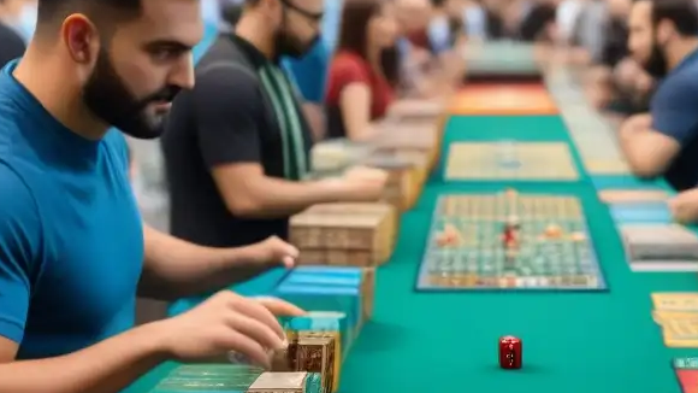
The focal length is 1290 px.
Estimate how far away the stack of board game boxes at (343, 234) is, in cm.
295.7
